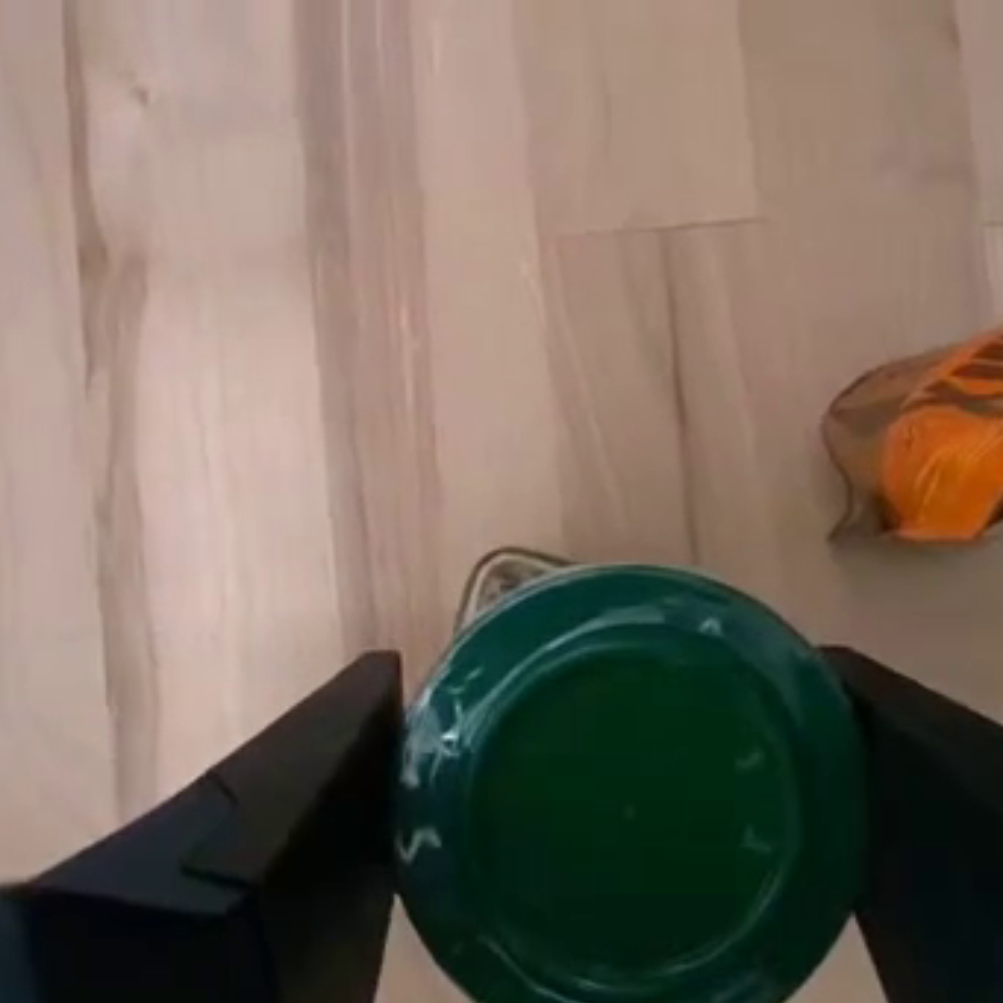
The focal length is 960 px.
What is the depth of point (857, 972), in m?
0.189
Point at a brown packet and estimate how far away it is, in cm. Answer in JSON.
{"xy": [954, 427], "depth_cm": 13.0}
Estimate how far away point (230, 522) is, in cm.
19.0
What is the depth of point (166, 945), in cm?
4.7
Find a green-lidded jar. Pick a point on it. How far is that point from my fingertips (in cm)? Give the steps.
Where the fingertips would meet: at (596, 706), depth ≈ 11.0 cm
Green-lidded jar: at (633, 783), depth ≈ 7.9 cm
Ahead = object depth - fingertip depth = 7.9 - 11.0 = -3.1 cm
Right of the fingertips ≈ 0.0 cm
Down from the fingertips ≈ 0.1 cm
Straight-line distance = sqrt(ahead^2 + right^2 + down^2) = sqrt((-3.1)^2 + 0.0^2 + 0.1^2) = 3.1 cm
